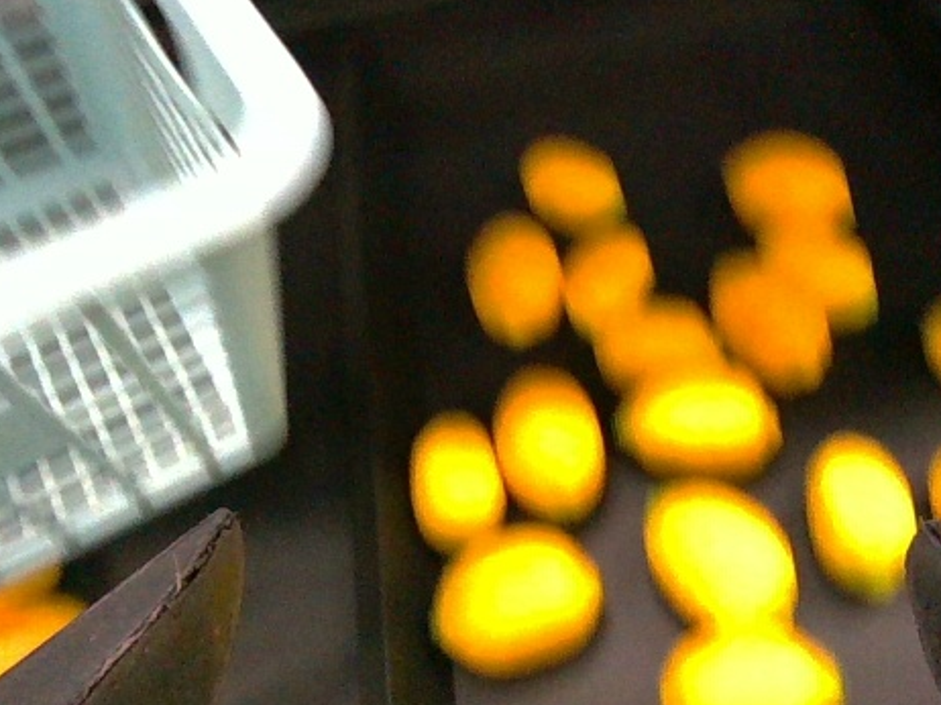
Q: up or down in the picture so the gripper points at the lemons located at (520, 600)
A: down
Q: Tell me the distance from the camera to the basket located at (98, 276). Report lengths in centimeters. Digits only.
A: 17.3
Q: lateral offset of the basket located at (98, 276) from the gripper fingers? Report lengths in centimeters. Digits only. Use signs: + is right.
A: -9.6
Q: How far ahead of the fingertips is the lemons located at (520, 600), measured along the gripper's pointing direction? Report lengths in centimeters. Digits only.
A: 22.9
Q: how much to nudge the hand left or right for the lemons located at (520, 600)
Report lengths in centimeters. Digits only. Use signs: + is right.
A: -0.2
